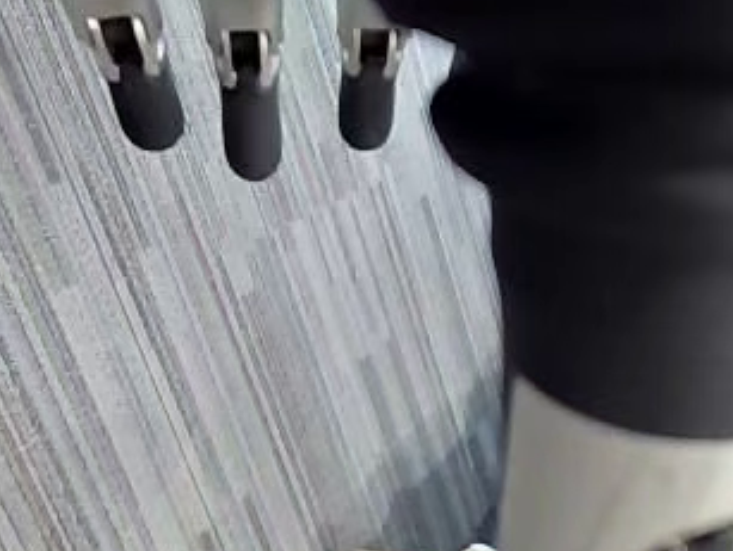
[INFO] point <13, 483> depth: 65.1 centimetres
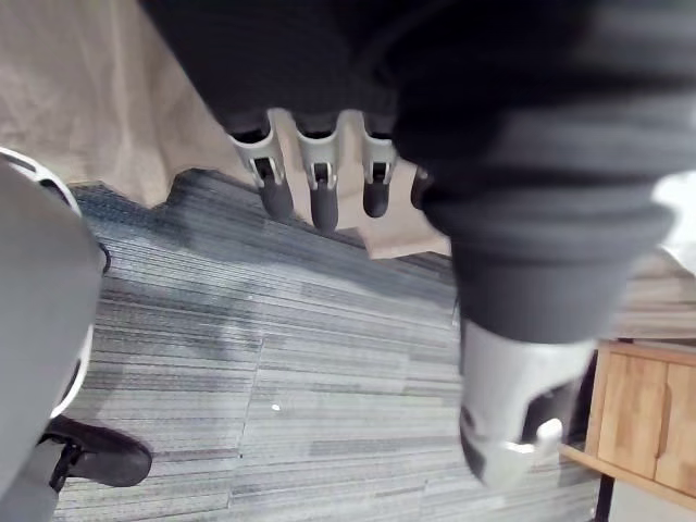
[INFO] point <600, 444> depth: 103.0 centimetres
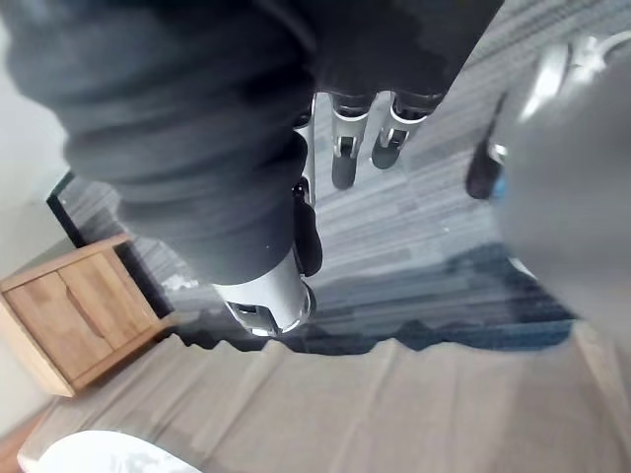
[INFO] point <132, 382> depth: 81.7 centimetres
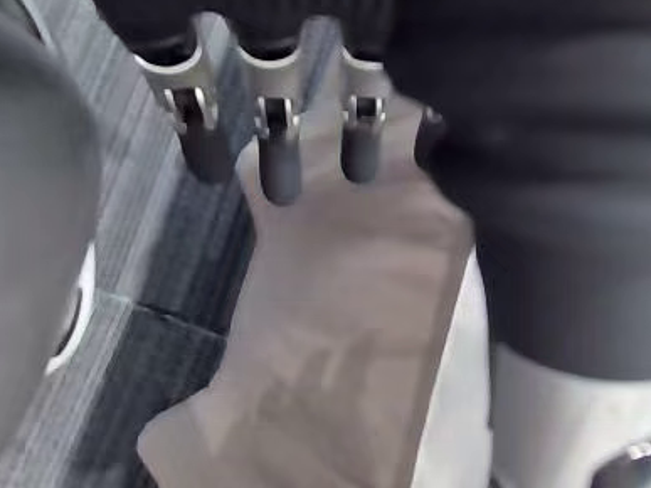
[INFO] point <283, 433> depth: 28.5 centimetres
